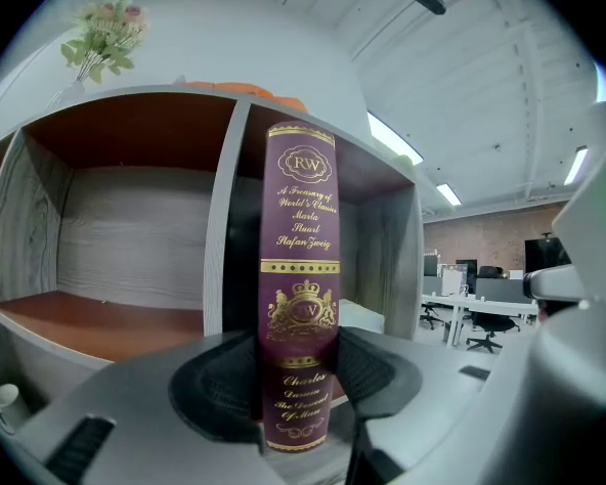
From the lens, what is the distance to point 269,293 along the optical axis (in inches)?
3.14

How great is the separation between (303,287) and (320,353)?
0.044m

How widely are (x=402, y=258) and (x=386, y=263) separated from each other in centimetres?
3.8

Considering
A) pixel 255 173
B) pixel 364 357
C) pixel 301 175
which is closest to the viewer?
pixel 364 357

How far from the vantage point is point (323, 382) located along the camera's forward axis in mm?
77

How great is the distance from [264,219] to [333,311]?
0.067 meters

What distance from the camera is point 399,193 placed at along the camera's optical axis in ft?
0.911

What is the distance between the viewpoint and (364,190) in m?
0.297

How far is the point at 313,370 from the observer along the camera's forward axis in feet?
0.250

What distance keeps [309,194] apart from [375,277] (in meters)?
0.296

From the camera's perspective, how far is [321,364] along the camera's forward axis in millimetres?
79

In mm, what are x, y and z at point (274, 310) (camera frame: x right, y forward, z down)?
(-15, 78, 37)

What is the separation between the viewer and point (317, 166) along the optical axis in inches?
3.69

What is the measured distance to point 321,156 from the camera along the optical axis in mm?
96

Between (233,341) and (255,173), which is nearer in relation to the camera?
(233,341)

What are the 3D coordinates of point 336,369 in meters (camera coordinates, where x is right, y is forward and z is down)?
(0.023, 0.085, 0.086)

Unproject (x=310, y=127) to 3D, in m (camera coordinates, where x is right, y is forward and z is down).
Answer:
(0.006, 0.097, -0.082)

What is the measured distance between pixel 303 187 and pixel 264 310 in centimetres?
7.4

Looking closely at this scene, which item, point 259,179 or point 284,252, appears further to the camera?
point 259,179

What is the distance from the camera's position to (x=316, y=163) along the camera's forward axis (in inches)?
3.69

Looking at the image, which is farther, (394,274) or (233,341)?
(394,274)

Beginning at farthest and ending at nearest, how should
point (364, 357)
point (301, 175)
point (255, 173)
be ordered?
point (255, 173) > point (301, 175) > point (364, 357)

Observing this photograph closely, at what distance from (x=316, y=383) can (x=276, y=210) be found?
10.9 cm
